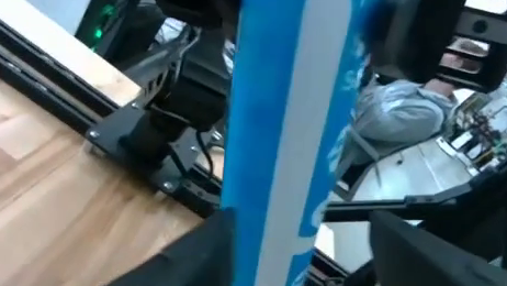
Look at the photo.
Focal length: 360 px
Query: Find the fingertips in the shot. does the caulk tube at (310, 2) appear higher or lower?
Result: Higher.
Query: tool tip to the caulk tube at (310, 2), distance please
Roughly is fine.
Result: 0.07 meters.
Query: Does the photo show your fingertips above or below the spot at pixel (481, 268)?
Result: Above.
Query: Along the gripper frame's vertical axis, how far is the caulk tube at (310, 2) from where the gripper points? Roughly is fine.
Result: Up by 0.06 meters.
